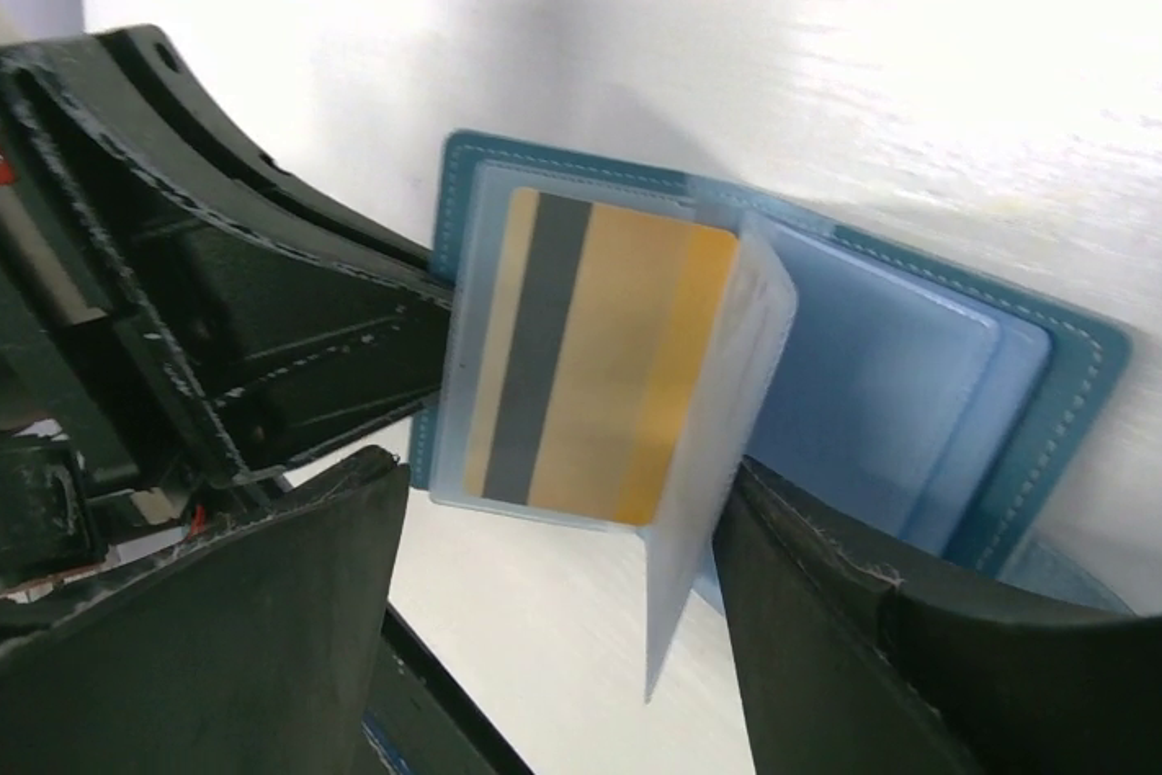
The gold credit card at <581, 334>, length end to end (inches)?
2.7 inches.
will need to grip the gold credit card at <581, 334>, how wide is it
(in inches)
1.8 inches.
